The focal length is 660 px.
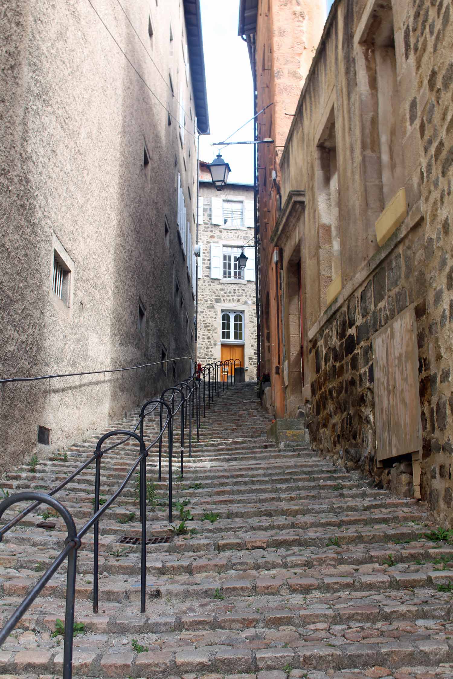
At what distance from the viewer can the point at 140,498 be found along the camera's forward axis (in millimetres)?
3641

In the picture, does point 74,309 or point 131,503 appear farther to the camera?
point 74,309

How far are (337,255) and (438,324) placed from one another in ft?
11.8

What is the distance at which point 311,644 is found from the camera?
280 centimetres

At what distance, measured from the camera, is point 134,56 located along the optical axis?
11852mm

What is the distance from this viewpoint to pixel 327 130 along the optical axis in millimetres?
7738

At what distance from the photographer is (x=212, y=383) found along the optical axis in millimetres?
17250

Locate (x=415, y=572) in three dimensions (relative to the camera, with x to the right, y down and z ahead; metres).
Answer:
(1.00, 1.24, 3.51)

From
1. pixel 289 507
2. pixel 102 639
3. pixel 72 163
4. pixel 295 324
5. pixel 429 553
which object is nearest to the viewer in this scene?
pixel 102 639

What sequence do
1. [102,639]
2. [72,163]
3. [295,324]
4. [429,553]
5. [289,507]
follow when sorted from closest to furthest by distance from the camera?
[102,639], [429,553], [289,507], [72,163], [295,324]

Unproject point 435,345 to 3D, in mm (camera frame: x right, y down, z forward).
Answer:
(1322, 39, 4195)

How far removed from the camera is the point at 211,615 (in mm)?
3139

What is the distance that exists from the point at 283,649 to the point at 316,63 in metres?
7.12

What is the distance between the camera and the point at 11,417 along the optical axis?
6.02 meters

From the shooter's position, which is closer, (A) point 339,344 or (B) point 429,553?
(B) point 429,553

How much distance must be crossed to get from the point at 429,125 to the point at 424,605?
306cm

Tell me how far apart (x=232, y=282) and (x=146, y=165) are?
14.2m

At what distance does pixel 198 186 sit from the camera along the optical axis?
2692cm

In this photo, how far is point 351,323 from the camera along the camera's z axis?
6.28 metres

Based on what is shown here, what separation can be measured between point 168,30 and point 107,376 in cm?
1080

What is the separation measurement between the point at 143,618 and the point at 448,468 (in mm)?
2001

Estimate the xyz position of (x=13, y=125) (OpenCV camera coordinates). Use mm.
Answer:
(-1929, -1937, 6000)

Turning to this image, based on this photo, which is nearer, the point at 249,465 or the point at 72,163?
the point at 249,465
